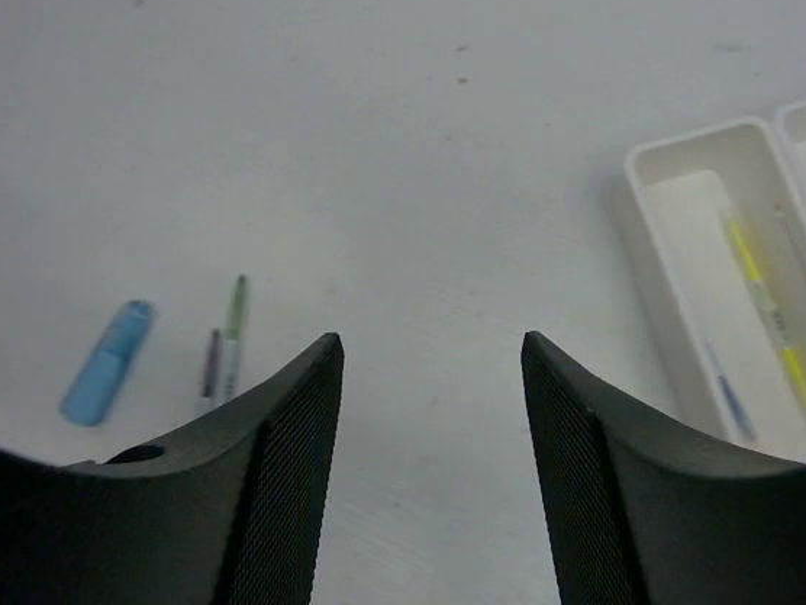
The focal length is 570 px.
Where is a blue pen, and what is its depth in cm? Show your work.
Position in the image: (89, 398)
Endpoints: (77, 422), (140, 300)
Size in the image = √((140 − 77)² + (422 − 300)²) = 137 px
Actual size ≈ 8.5 cm
Distance = focal length × actual size ÷ size in the image = 570 × 8.5 ÷ 137 = 35.4 cm
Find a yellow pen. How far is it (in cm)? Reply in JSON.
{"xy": [763, 299], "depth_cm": 37.7}
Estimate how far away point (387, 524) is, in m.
0.357
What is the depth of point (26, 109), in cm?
41.9
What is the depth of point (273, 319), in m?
0.385
